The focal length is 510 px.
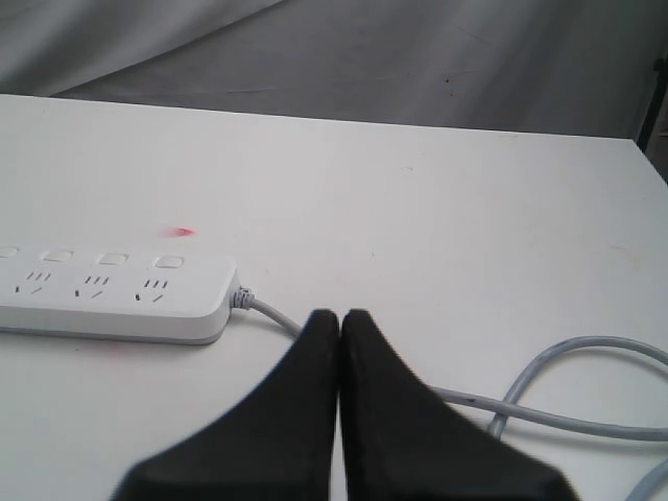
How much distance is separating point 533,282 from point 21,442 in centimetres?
37.1

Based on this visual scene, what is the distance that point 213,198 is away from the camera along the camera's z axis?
1.692 ft

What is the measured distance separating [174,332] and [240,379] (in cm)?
5.2

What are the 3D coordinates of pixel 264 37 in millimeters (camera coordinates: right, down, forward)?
(-152, -426, 1147)

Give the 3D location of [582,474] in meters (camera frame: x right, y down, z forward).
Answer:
(0.138, 0.135, 0.286)

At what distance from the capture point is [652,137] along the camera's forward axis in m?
1.07

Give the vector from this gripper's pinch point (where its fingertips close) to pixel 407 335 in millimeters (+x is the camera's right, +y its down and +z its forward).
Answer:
(52, 42, 248)

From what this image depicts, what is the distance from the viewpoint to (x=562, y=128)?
3.945 feet

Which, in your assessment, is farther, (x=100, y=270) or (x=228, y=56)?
(x=228, y=56)

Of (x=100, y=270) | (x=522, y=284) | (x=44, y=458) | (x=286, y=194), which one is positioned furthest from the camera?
(x=286, y=194)

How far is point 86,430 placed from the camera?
0.982 feet

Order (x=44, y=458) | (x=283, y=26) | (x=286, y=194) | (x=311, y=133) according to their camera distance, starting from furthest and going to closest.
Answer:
(x=283, y=26) > (x=311, y=133) > (x=286, y=194) > (x=44, y=458)

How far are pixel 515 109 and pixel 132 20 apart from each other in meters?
0.89

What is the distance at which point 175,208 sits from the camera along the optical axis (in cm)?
49.9

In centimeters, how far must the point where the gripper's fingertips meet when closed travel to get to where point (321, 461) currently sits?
6.1

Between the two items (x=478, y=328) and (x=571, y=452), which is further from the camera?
(x=478, y=328)

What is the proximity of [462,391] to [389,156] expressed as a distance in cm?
33.7

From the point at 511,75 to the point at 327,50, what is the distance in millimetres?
417

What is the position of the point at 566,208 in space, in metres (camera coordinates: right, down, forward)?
(0.233, -0.021, 0.519)

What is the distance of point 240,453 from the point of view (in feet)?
0.20

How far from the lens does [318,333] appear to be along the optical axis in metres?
0.10

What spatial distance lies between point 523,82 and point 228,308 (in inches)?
40.07

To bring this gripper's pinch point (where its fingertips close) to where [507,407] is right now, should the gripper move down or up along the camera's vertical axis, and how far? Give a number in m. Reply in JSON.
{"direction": "down", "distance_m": 0.073}

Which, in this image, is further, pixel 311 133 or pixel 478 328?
pixel 311 133

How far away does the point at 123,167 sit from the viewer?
1.853ft

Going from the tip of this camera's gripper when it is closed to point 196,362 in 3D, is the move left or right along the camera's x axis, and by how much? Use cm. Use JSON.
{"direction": "left", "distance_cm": 9.2}

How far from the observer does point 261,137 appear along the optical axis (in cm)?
64.2
